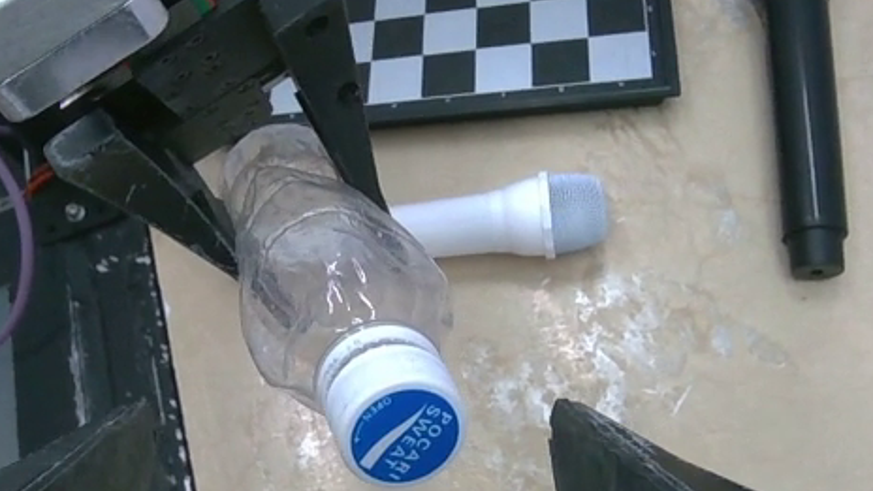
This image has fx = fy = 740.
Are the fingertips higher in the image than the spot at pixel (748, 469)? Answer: Yes.
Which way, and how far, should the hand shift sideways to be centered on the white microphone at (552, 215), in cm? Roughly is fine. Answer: That's 11cm to the right.
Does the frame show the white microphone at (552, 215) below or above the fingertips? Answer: The white microphone at (552, 215) appears above the fingertips in the frame.
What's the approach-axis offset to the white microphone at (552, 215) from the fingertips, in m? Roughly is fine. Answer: Roughly 0.22m.
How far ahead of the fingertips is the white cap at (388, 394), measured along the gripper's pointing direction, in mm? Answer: Approximately 8mm.
